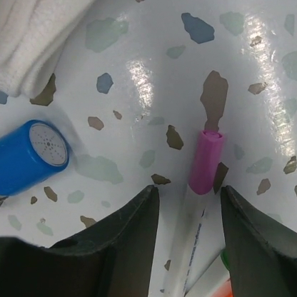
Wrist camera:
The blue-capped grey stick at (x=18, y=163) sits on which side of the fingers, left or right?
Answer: Left!
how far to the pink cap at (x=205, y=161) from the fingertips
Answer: Around 22 mm to the pink cap at (x=205, y=161).
